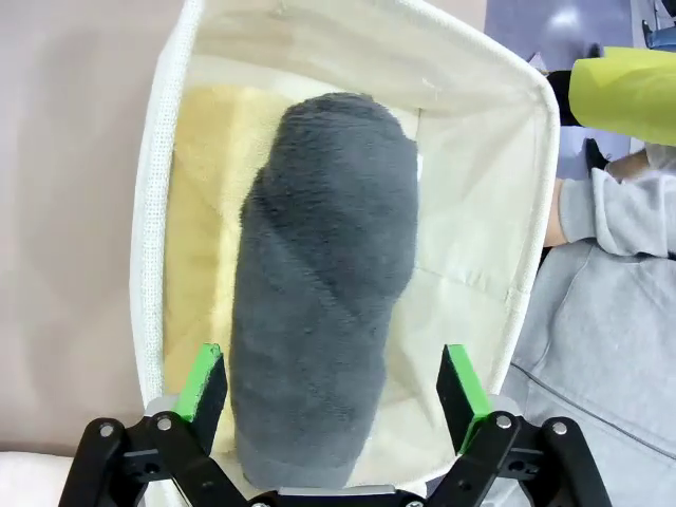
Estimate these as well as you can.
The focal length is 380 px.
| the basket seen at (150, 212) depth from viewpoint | 122 mm |
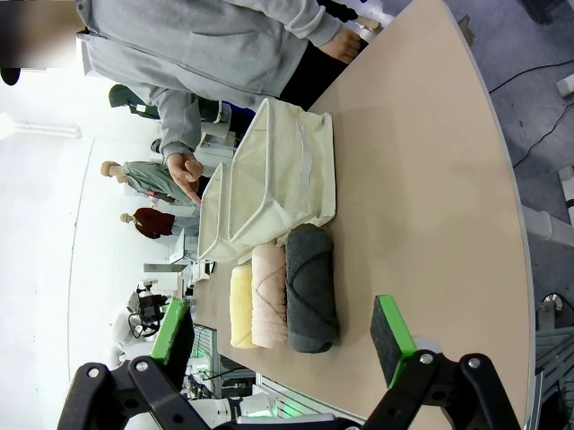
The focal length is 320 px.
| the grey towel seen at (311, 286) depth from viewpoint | 496 mm |
